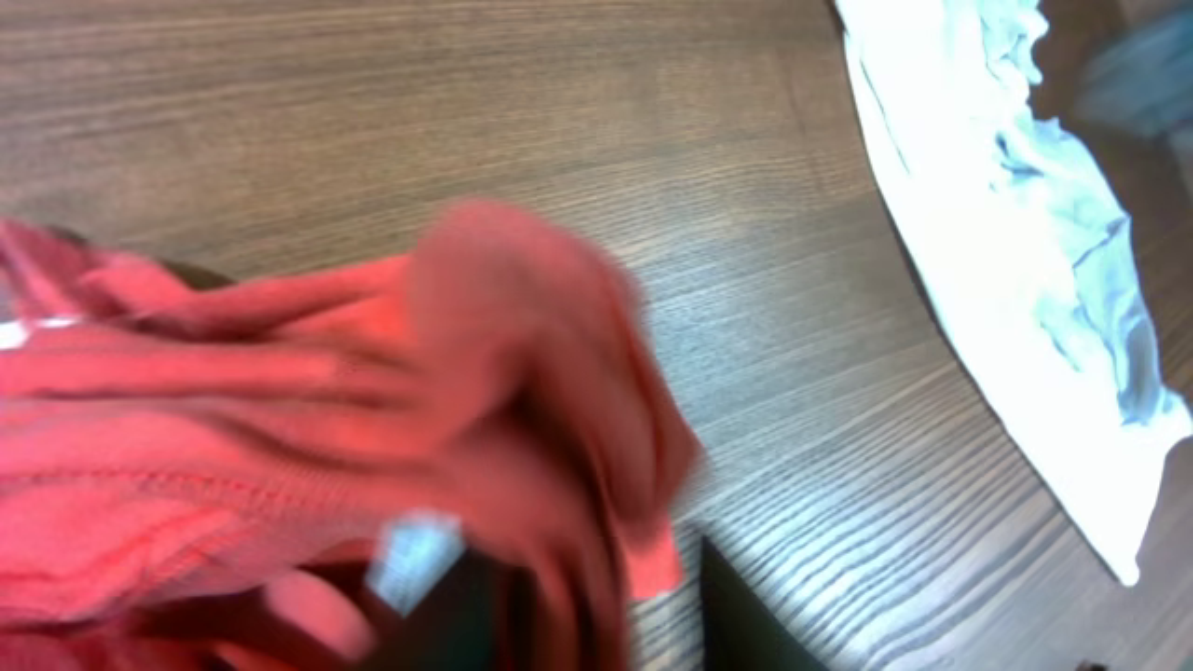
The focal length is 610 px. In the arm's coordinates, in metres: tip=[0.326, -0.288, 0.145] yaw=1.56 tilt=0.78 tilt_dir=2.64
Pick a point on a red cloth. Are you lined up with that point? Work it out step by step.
Red cloth: pixel (237, 418)
Where the gripper would land if it went straight down: (444, 505)
Gap right in the image ≈ -0.064 m
Gap up in the image ≈ 0.027 m
Image right, in the arm's axes = (cos(yaw), sin(yaw)) = (cos(1.56), sin(1.56)) = (0.011, 1.000)
Image up, in the arm's axes = (-sin(yaw), cos(yaw)) = (-1.000, 0.011)
Move = gap right × image right + gap up × image up = -0.064 × (0.011, 1.000) + 0.027 × (-1.000, 0.011) = (-0.028, -0.064) m
Goal = tip + move = (0.326, -0.288) + (-0.028, -0.064) = (0.298, -0.352) m
Length of the move = √((-0.028)² + (-0.064)²) = 0.070 m
Lined up (within 0.02 m)? 0.070 ≥ 0.02, so no
